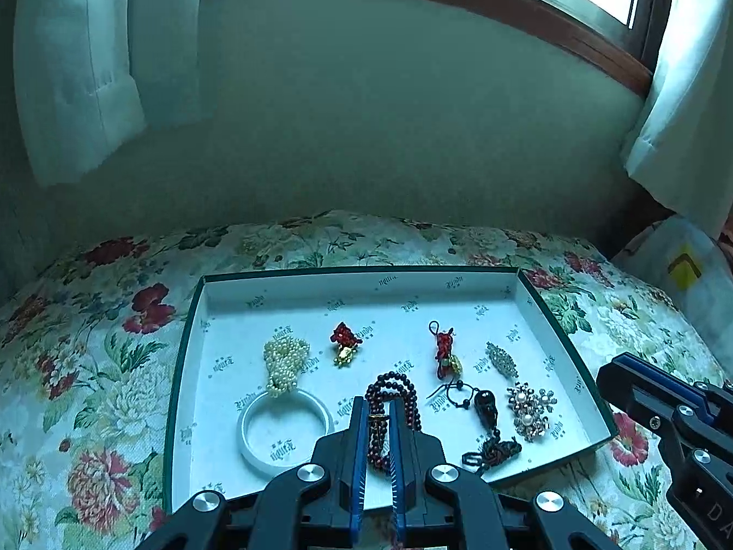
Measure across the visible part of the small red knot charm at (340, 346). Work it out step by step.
True size: about 2.9 cm
Opposite edges: (333, 360), (351, 330)
Size in the image = sqrt((351 - 333)^2 + (360 - 330)^2) = 35 px
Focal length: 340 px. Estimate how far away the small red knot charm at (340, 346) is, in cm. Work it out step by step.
Distance = focal length * true size / size in the image = 340 * 2.9 / 35 = 28.2 cm
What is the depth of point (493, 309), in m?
0.349
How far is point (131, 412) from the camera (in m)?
0.212
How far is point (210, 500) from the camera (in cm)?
6.6
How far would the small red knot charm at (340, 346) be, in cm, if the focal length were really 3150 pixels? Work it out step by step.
Distance = focal length * true size / size in the image = 3150 * 2.9 / 35 = 261.0 cm
